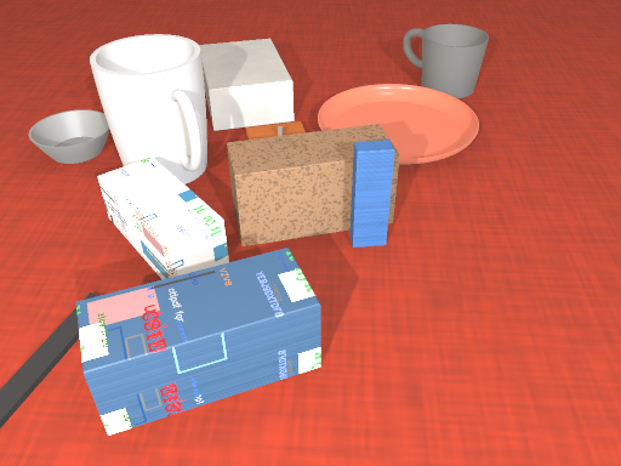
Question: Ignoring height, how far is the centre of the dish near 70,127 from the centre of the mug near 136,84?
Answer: 11 cm

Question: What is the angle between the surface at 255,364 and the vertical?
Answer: 0 deg

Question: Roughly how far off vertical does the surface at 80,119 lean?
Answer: 27 deg

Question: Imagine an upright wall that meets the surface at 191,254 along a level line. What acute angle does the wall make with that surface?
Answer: 0 deg

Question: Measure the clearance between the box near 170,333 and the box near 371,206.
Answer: 8 cm

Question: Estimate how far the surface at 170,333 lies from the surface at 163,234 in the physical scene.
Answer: 11 cm

